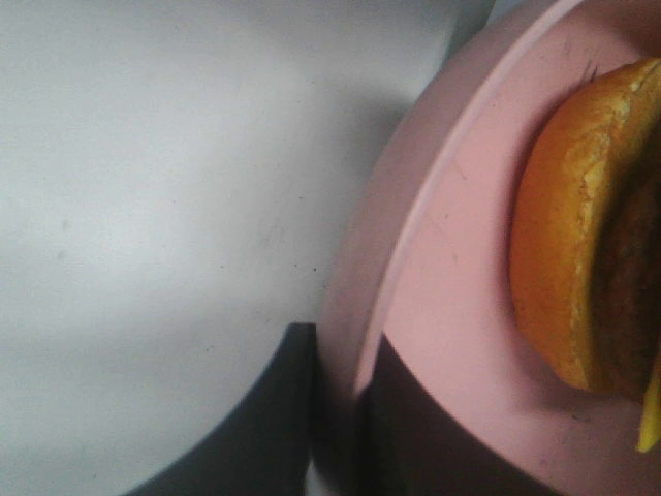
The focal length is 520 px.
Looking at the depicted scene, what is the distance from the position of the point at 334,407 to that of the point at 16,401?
13.3 cm

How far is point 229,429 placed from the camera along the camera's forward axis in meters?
0.07

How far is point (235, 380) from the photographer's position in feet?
0.74

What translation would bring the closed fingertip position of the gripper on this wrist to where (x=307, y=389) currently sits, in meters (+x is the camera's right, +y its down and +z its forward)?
(-0.004, -0.004, -0.032)

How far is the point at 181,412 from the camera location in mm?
211

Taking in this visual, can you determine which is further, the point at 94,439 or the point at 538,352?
the point at 94,439

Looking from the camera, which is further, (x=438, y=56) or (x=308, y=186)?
(x=438, y=56)

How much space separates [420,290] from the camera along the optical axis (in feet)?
0.46

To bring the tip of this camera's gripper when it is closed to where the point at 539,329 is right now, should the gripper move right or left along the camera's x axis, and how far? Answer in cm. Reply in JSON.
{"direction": "right", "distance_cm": 6.2}

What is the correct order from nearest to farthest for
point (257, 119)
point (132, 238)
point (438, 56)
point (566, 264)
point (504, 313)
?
point (566, 264) → point (504, 313) → point (132, 238) → point (257, 119) → point (438, 56)

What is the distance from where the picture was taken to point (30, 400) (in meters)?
0.17

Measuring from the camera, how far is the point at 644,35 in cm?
15.3

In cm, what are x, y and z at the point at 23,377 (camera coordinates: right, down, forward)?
(-10.1, 4.9, 17.2)

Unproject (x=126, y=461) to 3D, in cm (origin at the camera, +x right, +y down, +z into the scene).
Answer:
(-7.8, 9.0, 20.0)

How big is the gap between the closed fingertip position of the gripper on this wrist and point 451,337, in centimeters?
4.7

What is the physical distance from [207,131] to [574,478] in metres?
0.18

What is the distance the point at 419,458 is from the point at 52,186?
14.8 centimetres

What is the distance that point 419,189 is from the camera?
9.0 centimetres

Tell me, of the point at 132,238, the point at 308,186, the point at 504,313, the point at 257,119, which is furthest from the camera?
the point at 308,186

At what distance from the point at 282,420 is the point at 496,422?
0.354 feet

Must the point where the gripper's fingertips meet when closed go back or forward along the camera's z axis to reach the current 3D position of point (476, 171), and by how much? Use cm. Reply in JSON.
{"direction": "forward", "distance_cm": 2.6}

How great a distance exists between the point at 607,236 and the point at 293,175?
126 mm

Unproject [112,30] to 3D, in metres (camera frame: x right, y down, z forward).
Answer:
(-0.072, -0.065, 0.171)

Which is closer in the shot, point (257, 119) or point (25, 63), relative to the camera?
point (25, 63)

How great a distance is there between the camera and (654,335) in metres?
0.14

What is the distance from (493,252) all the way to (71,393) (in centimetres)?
15.1

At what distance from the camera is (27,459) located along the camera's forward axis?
177 millimetres
